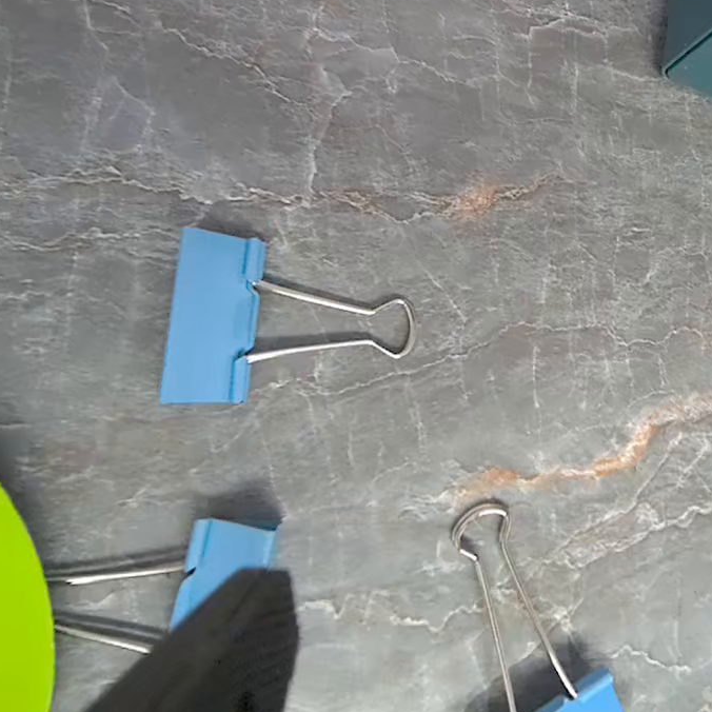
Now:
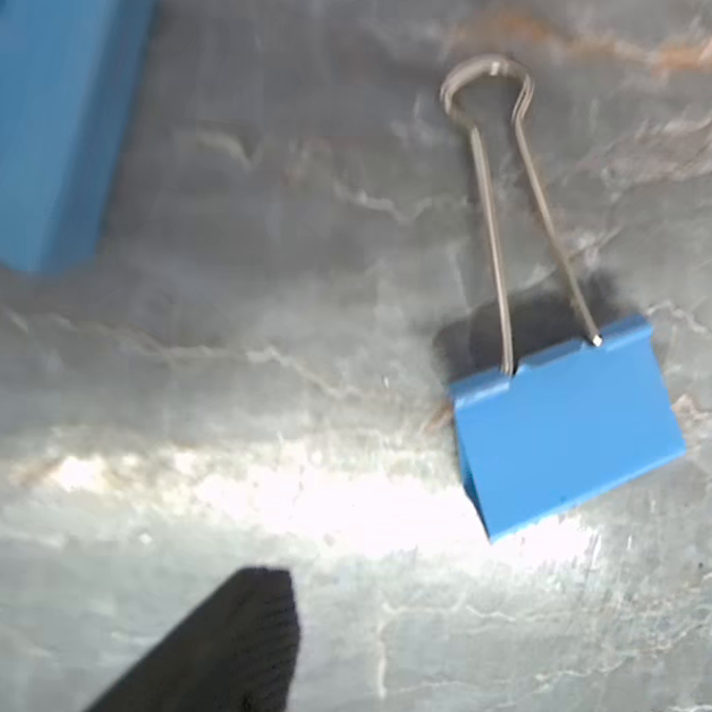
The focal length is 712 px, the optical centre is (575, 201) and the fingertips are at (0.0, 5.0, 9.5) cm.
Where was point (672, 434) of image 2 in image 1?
out of view
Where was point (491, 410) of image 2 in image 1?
out of view
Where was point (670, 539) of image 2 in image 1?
out of view
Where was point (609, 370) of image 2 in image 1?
out of view
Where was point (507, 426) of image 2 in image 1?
out of view
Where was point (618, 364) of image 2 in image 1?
[591, 710]
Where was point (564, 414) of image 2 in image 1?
out of view
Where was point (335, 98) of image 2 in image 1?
[387, 557]
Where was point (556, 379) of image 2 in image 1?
out of view
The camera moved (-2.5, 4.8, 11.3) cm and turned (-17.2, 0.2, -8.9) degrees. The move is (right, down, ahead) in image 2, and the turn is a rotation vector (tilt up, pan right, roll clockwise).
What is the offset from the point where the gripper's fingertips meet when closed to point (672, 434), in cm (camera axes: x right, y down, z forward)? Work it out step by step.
Match in image 1: out of view, so can't triangulate
Estimated depth ≈ 17.2 cm
Right of the camera ≈ 2.4 cm
Down from the camera ≈ 5.3 cm
Offset = (right, down, depth) - fingertips = (2.4, 5.3, 17.2) - (0.0, 5.0, 9.5) = (2.4, 0.3, 7.7) cm
Is that point where the fingertips would close? no
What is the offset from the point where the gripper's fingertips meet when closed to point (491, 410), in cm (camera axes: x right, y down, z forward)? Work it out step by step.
Match in image 1: out of view, so can't triangulate
Estimated depth ≈ 16.2 cm
Right of the camera ≈ -1.9 cm
Down from the camera ≈ 4.4 cm
Offset = (right, down, depth) - fingertips = (-1.9, 4.4, 16.2) - (0.0, 5.0, 9.5) = (-1.9, -0.6, 6.7) cm
Is that point where the fingertips would close? no
